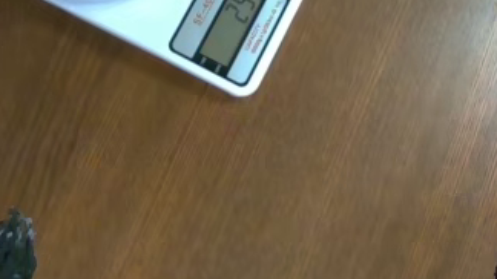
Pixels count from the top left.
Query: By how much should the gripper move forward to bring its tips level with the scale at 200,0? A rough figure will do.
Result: about 24 cm
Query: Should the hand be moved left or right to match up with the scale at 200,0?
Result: left
